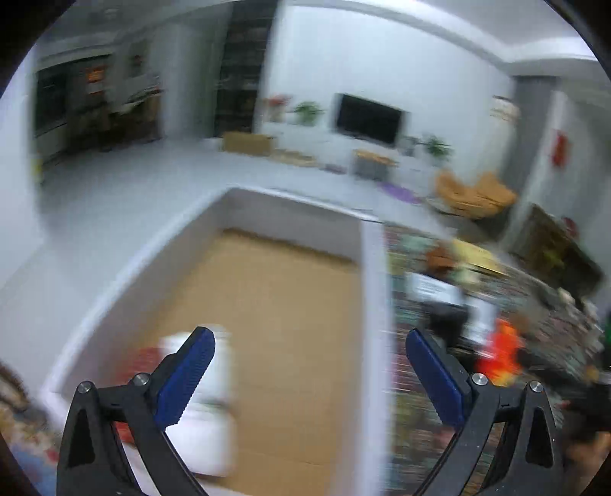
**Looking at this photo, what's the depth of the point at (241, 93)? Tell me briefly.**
Around 2.42 m.

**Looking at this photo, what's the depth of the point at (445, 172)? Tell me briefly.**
Around 1.98 m.

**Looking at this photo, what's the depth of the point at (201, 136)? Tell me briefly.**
Around 3.03 m.

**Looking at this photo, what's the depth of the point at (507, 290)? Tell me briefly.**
Around 0.54 m.

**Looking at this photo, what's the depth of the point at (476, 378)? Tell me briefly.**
Around 0.06 m.

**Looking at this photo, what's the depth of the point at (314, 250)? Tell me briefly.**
Around 0.46 m.

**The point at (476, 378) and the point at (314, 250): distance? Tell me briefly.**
Just about 0.40 m.

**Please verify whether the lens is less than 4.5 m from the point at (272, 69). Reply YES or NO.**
YES

